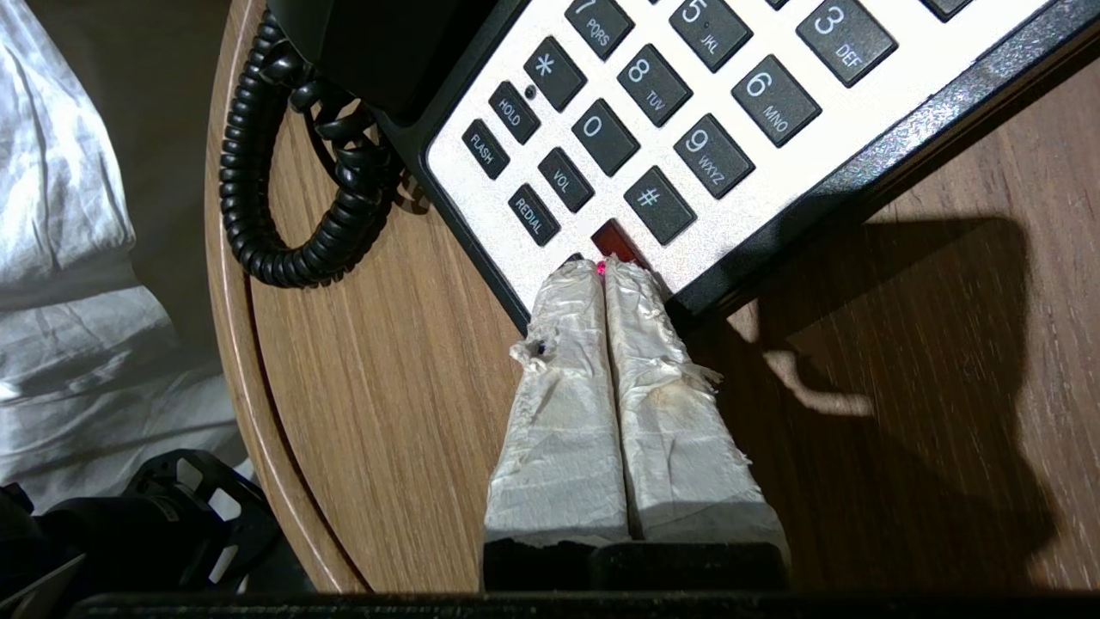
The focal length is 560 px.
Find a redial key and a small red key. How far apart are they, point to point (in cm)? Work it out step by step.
Redial key: pixel (532, 216), depth: about 13.9 cm
Small red key: pixel (612, 240), depth: about 12.9 cm
Difference across the image: about 2.0 cm
Depth difference = 13.9 - 12.9 = 1.0 cm
Distance = sqrt(difference across the image^2 + depth difference^2) = sqrt(2.0^2 + 1.0^2) = 2.2 cm
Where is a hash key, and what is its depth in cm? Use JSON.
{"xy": [660, 205], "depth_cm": 12.1}
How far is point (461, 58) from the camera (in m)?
0.142
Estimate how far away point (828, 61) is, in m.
0.100
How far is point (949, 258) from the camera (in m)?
0.131
